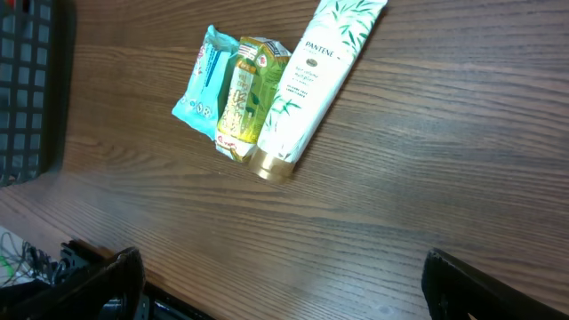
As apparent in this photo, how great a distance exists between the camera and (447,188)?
274 mm

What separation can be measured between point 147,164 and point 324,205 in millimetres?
292

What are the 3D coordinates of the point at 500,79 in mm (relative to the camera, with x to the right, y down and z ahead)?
(193, -70, 253)

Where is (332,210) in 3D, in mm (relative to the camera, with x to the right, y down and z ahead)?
(56, 58, 325)

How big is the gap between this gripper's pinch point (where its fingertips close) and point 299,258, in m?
0.26

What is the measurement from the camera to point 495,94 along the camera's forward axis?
0.834ft

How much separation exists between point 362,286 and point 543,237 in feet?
0.55

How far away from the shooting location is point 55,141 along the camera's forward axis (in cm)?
52.0

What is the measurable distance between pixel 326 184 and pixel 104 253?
43.5cm

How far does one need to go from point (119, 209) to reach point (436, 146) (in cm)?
48.4

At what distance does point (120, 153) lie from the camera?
47.9cm

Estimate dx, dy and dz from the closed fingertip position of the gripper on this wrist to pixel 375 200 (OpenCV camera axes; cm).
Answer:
(9.9, 0.9, 20.9)

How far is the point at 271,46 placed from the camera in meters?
0.31

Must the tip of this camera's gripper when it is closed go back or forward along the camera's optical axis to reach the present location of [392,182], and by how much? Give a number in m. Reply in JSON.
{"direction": "forward", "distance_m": 0.201}

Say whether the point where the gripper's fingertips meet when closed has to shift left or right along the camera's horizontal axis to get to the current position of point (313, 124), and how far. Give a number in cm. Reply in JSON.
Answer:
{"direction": "right", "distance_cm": 3.3}

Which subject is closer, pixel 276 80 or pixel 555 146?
pixel 555 146

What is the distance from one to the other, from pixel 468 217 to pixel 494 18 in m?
0.18

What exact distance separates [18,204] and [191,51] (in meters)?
0.58

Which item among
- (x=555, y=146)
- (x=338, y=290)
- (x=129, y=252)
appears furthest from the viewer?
(x=338, y=290)

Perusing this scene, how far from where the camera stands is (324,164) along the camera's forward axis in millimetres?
326

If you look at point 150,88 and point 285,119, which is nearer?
point 285,119

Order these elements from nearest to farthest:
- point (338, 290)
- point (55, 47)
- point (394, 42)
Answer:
point (394, 42)
point (338, 290)
point (55, 47)

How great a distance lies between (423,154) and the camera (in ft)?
0.93

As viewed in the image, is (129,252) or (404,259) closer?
(129,252)

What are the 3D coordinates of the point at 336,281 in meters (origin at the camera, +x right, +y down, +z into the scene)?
(0.062, 0.139, 0.325)

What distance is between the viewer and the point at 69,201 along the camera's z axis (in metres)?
0.55

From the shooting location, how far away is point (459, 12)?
26.4 cm
